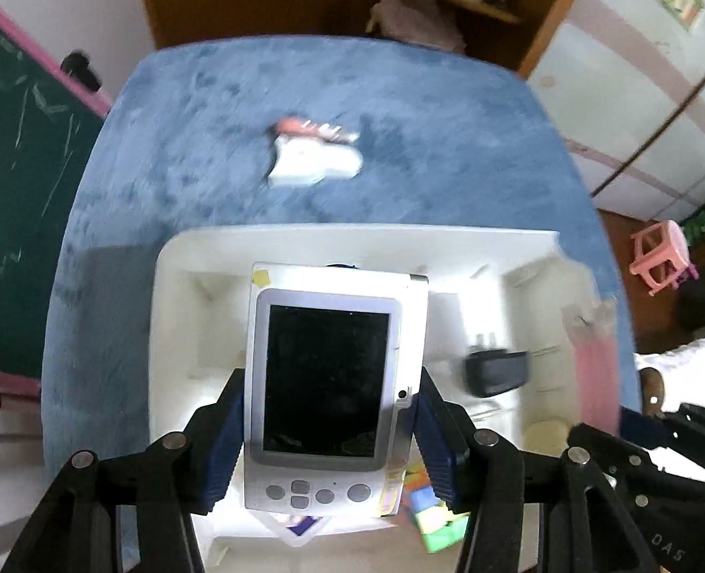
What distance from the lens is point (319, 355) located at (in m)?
0.096

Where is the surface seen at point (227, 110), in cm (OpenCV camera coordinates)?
(-14.1, -20.5, 32.3)

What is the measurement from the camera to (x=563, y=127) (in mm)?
860

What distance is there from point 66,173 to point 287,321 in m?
0.539

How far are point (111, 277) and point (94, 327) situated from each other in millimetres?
49

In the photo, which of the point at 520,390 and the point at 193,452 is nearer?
the point at 193,452

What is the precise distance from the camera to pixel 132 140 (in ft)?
0.962

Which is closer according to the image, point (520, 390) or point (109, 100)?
point (520, 390)

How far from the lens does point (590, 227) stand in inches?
13.82

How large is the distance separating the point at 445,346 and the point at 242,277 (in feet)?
0.527

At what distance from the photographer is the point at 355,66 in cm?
38.2

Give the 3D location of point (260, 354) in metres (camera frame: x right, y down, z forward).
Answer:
(-0.027, 0.020, 0.094)

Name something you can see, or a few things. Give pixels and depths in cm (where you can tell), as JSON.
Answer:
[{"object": "white tray", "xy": [176, 265], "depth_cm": 18.3}, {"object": "blue table", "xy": [219, 108], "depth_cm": 32.3}, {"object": "pink stool", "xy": [660, 256]}]

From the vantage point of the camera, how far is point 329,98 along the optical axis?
0.350 m

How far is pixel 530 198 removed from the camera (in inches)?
13.57

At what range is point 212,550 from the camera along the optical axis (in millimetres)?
170

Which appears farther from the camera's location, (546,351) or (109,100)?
(109,100)

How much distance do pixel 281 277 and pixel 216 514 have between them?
0.219 m
